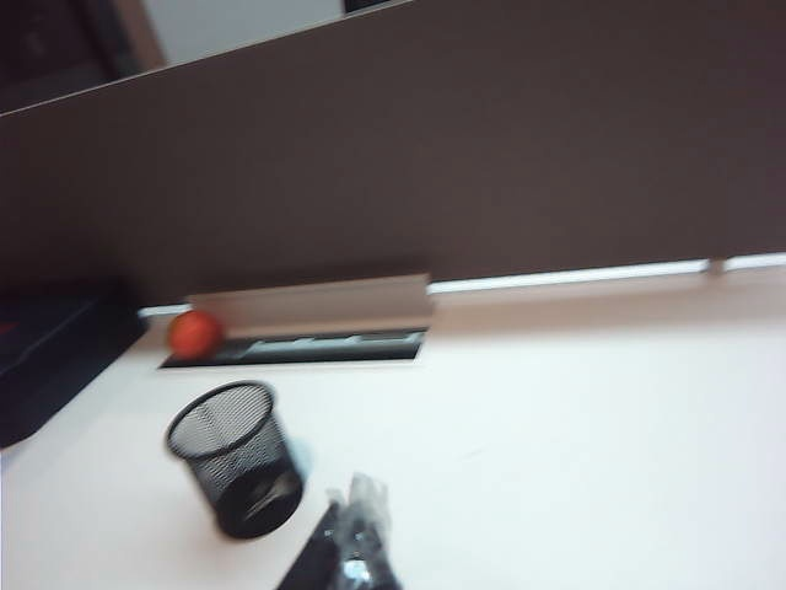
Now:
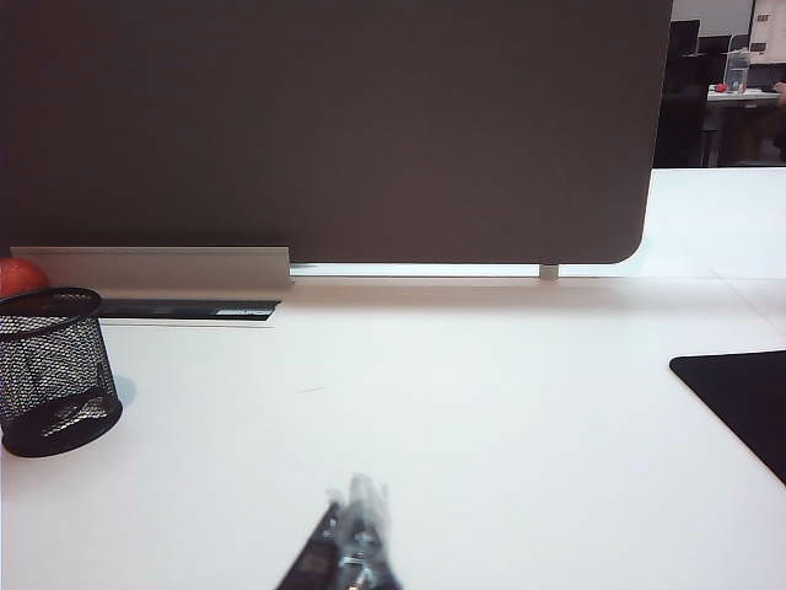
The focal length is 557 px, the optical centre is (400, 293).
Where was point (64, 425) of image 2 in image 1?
[261, 506]
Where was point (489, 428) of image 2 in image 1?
[665, 503]
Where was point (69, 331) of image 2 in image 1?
[254, 434]
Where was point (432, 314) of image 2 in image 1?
[585, 336]
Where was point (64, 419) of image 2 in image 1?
[260, 498]
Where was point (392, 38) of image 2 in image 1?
[509, 50]
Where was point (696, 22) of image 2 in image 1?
out of view
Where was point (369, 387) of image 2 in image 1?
[528, 446]
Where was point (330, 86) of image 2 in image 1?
[449, 111]
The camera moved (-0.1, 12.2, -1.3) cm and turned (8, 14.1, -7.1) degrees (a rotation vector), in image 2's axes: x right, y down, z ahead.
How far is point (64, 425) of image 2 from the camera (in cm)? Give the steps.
Match in image 1: (261, 506)
Lens distortion: small
With the camera's turn undone = (261, 506) rotated by (-8, -14.1, 7.1) degrees = (49, 599)
Shift in y = 599 - 425 = 174 px
Pixels from centre = 599 - 293 = 306 px
Depth = (focal length * move down - pixels from centre * move ahead) / shift = (557 * 12.2 - 306 * (-1.3)) / 174 = (6795.4 - (-397.8)) / 174 = 7193.2 / 174 = 41.3 cm
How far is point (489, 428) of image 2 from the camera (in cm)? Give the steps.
Match in image 1: (665, 503)
Lens distortion: small
With the camera's turn undone = (665, 503) rotated by (-8, -14.1, 7.1) degrees = (492, 600)
Shift in y = 600 - 428 = 172 px
Pixels from centre = 600 - 293 = 307 px
Depth = (focal length * move down - pixels from centre * move ahead) / shift = (557 * 12.2 - 307 * (-1.3)) / 172 = (6795.4 - (-399.1)) / 172 = 7194.5 / 172 = 41.8 cm
